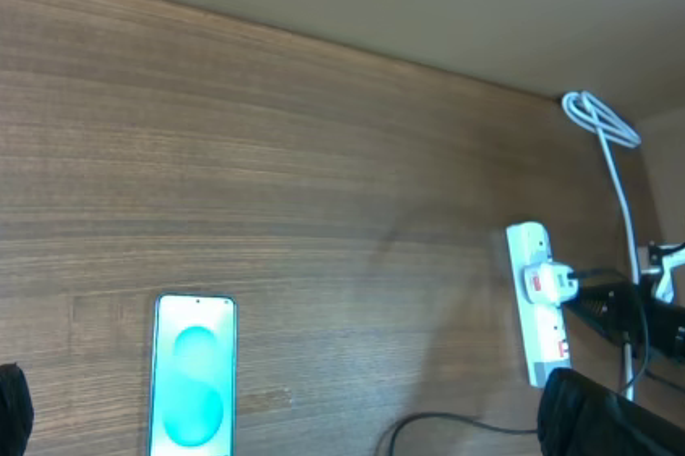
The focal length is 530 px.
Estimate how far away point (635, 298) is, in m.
0.59
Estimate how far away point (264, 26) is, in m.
0.57
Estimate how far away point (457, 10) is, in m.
0.58
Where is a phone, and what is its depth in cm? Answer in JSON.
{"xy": [196, 319], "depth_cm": 44.4}
